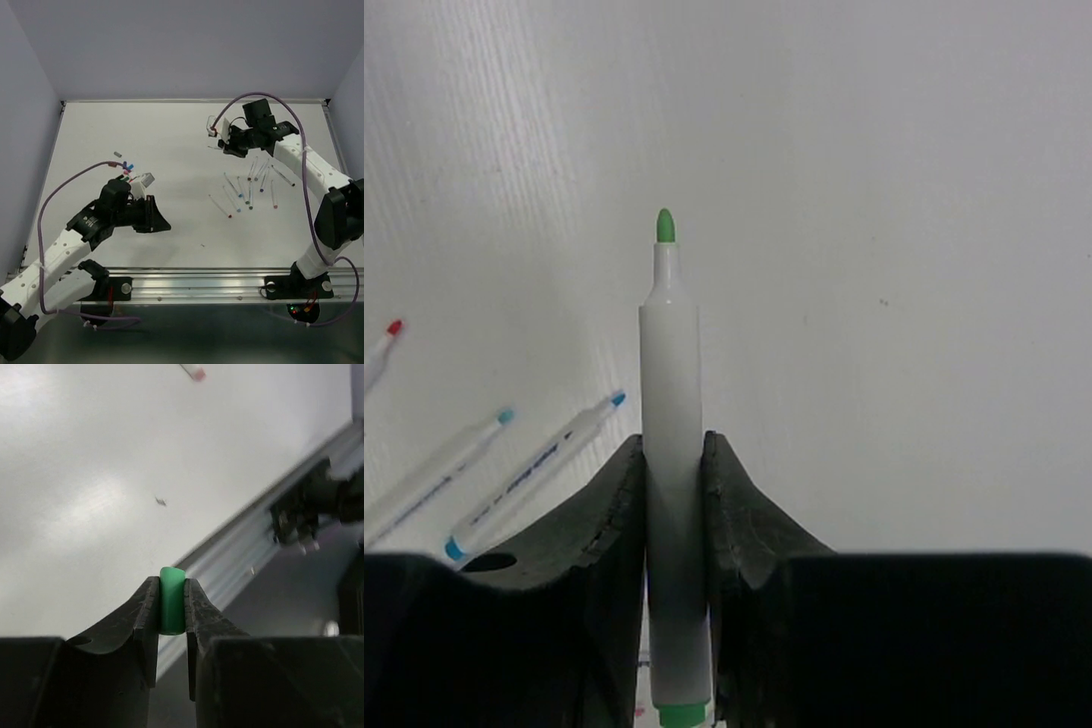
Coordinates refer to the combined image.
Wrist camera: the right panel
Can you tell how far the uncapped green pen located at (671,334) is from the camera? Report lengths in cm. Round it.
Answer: 13 cm.
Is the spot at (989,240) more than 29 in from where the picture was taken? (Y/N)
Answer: N.
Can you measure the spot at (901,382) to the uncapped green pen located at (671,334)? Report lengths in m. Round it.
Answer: 0.26 m.
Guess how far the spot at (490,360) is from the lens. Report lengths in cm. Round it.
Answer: 28 cm.
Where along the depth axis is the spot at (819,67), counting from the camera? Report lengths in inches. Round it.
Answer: 13 in.
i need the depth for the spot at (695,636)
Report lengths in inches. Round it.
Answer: 5 in.
